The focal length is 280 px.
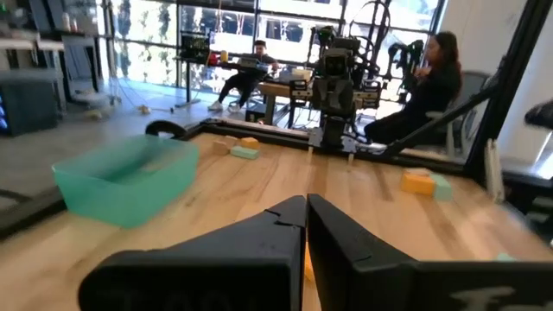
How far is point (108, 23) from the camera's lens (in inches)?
151.47

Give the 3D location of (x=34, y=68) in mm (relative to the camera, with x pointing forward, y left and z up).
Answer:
(3005, 2660, 974)

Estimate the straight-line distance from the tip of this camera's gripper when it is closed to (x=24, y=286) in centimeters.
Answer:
32.2

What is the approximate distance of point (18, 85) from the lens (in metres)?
2.568

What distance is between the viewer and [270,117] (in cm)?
215.6

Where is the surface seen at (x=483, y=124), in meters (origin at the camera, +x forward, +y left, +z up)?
(0.671, -0.494, 0.081)

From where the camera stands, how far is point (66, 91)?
3.493 m

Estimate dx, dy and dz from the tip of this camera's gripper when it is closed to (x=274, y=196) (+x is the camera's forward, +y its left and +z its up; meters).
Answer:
(0.392, 0.019, -0.049)

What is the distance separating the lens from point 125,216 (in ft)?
1.178

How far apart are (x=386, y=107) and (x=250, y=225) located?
234.6 centimetres

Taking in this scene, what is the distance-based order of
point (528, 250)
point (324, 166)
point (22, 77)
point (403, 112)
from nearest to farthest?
point (528, 250)
point (324, 166)
point (403, 112)
point (22, 77)

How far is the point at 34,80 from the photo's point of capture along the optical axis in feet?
8.817

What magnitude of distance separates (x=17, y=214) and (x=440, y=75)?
2319 millimetres

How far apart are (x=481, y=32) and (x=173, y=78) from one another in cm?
427.4

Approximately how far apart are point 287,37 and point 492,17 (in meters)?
2.536

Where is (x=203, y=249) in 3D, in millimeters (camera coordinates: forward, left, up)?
(58, 16, -19)

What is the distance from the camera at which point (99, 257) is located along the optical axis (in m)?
0.316

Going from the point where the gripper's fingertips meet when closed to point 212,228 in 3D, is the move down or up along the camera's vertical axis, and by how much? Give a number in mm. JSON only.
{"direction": "down", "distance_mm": 79}

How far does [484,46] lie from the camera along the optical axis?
335.2cm

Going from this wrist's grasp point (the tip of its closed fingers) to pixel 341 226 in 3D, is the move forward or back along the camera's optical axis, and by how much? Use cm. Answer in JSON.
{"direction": "back", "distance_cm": 3.4}

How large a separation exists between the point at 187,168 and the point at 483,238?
501 millimetres

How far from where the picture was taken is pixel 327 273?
0.075 m

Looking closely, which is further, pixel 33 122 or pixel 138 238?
pixel 33 122

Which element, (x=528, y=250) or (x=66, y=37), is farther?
(x=66, y=37)

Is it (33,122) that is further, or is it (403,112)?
(33,122)

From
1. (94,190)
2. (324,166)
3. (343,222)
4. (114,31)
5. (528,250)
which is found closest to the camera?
(343,222)

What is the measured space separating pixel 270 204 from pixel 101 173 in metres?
0.273
